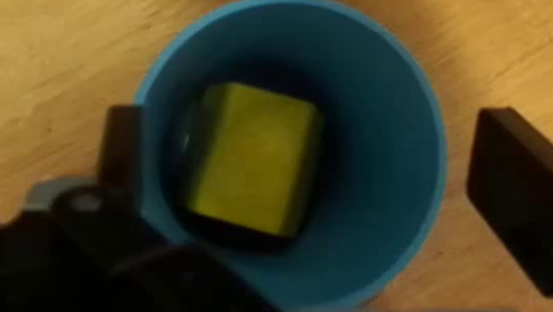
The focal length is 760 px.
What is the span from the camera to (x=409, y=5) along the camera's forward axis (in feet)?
0.98

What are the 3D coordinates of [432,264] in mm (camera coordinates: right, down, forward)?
(57, 40, 294)

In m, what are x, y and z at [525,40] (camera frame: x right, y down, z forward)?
(0.096, -0.045, 0.306)

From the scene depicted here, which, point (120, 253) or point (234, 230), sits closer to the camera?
point (120, 253)

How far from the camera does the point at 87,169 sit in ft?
0.91

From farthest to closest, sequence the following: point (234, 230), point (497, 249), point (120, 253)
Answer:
point (497, 249) → point (234, 230) → point (120, 253)

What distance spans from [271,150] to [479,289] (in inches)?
4.23

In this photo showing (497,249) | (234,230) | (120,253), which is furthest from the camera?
(497,249)

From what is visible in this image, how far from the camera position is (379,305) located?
0.956ft

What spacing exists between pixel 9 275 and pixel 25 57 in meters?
0.18

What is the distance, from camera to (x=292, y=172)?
240mm

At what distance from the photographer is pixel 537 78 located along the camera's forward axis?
30.5 centimetres

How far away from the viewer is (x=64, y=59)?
27.9 cm

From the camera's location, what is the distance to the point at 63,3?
279 mm

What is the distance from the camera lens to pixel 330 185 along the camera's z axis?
25.2cm

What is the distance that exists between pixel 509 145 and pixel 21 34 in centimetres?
19.0

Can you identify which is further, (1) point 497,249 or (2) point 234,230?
(1) point 497,249

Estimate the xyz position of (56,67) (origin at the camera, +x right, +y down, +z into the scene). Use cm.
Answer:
(-8.4, -3.3, 27.8)

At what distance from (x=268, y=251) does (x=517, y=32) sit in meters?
0.14

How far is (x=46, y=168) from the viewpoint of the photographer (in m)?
0.28

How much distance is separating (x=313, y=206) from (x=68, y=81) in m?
0.10

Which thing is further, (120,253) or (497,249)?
(497,249)
